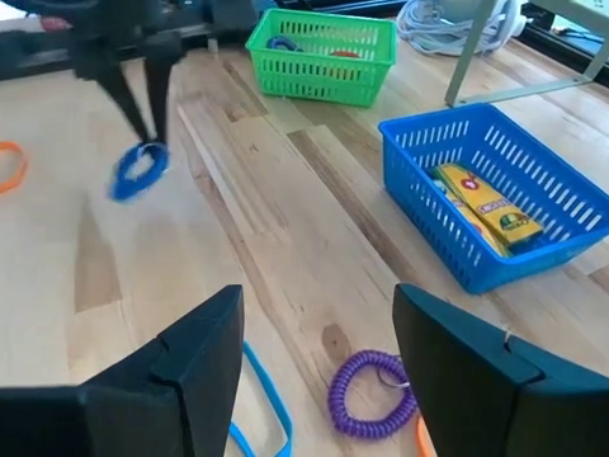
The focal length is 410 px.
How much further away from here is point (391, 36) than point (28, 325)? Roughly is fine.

201 mm.

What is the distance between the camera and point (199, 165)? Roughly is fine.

372 mm.

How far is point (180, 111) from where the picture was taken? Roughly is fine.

430 mm.

